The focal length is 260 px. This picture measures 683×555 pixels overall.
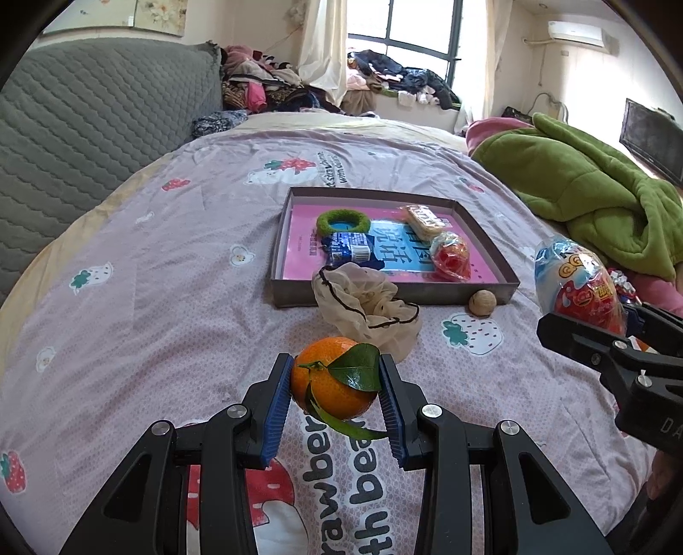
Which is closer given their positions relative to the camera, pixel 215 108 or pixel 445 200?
pixel 445 200

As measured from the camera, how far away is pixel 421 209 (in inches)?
15.18

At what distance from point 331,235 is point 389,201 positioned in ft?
0.549

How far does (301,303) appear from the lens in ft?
0.868

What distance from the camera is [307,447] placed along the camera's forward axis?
6.35 inches

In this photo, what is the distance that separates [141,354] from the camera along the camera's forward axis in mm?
190

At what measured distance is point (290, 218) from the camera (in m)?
0.381

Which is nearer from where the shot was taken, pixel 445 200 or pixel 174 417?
pixel 174 417

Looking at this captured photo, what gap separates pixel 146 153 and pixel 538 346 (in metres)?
1.132

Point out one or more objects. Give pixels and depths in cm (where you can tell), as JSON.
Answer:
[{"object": "bunched green blanket", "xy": [598, 201]}, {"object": "shallow grey box", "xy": [295, 297], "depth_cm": 26.0}, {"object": "blue snack packet", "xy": [350, 252], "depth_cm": 29.2}, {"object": "green fuzzy ring", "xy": [342, 222]}, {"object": "walnut", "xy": [483, 302], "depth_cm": 25.8}, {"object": "wrapped biscuit pack", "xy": [423, 220], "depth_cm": 36.0}]

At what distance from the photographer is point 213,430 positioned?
0.210 feet

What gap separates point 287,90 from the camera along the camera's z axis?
1.436 meters

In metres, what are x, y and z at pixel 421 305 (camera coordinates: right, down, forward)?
(0.091, 0.014, 0.276)

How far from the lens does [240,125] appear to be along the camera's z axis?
1.050m

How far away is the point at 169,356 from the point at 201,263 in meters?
0.132

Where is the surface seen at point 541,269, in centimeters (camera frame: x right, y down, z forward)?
(11.1, -1.3, 11.1)

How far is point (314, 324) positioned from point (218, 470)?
198 millimetres

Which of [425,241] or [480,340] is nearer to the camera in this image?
[480,340]
